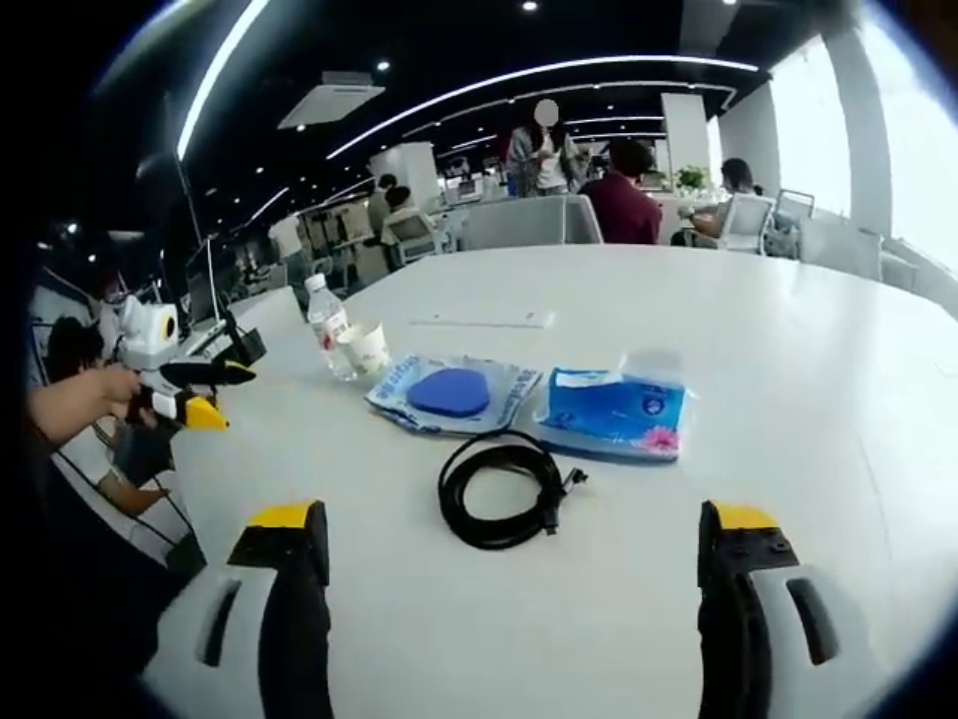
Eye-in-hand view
I'm curious how wide the blue tissue pack at column 600, row 411 is. Reply in plain English.
In reality, the blue tissue pack at column 600, row 411 is 0.075 meters wide.
hey which is further back, the paper cup at column 361, row 343 or the blue tissue pack at column 600, row 411
Reply in plain English.
In terms of distance to the camera, between the paper cup at column 361, row 343 and the blue tissue pack at column 600, row 411 the larger belongs to the paper cup.
